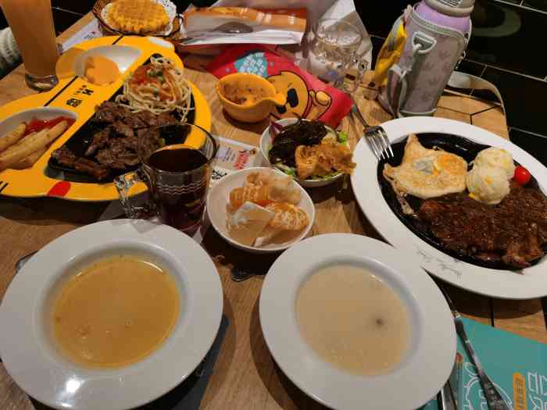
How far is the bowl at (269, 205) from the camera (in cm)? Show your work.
Edge pixels: (206, 211), (315, 211)
Real size ~ 12.8 cm
Size in pixels = 315 - 206 = 109 px
Focal length ~ 430 px
Depth = focal length * real size / size in pixels = 430 * 12.8 / 109 = 50.5 cm
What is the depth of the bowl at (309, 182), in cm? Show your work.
Edge pixels: (260, 135), (337, 135)
Real size ~ 10.4 cm
Size in pixels = 337 - 260 = 77 px
Depth = focal length * real size / size in pixels = 430 * 10.4 / 77 = 58.1 cm
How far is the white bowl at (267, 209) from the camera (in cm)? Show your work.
Edge pixels: (206, 209), (314, 209)
Real size ~ 12.8 cm
Size in pixels = 314 - 206 = 108 px
Depth = focal length * real size / size in pixels = 430 * 12.8 / 108 = 51.0 cm
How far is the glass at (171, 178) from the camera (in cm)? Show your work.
Edge pixels: (184, 122), (163, 223)
Real size ~ 11.4 cm
Size in pixels = sqrt((184 - 163)**2 + (223 - 122)**2) = 103 px
Depth = focal length * real size / size in pixels = 430 * 11.4 / 103 = 47.6 cm
